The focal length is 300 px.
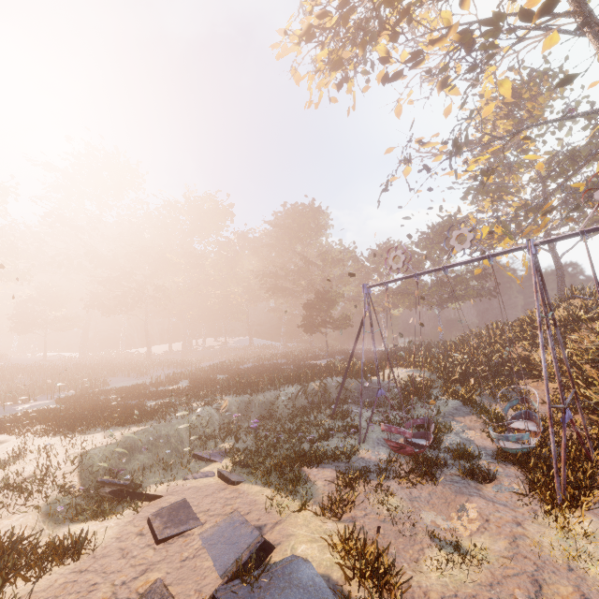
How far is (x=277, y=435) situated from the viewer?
43.3 feet

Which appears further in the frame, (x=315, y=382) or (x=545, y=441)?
(x=315, y=382)

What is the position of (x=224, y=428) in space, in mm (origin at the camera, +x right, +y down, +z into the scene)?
(-3913, 6684, 15555)

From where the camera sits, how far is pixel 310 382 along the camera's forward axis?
20.6 meters

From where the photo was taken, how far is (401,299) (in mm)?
49500

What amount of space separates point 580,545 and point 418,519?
2849 mm

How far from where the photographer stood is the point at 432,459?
31.1 feet

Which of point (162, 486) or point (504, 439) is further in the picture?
point (162, 486)

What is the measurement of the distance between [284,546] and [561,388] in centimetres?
767

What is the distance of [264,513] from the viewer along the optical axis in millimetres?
7559

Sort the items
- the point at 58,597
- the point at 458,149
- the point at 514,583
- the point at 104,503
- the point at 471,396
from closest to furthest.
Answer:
the point at 514,583, the point at 58,597, the point at 104,503, the point at 471,396, the point at 458,149

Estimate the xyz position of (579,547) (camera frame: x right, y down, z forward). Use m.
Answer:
(4.99, 4.42, 5.33)

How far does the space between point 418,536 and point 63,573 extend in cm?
746

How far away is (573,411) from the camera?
1226cm

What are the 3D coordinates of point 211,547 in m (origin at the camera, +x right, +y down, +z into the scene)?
(-1.91, 5.36, 6.46)

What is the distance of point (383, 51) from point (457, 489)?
22.4 meters

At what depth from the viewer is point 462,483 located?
8266 mm

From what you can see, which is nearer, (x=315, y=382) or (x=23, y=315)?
(x=315, y=382)

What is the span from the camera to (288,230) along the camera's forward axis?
5300 centimetres

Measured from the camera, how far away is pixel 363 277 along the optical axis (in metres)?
60.6

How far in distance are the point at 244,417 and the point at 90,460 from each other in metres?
7.94

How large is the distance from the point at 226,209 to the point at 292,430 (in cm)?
6123

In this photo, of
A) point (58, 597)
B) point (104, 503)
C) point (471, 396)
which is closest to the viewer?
point (58, 597)
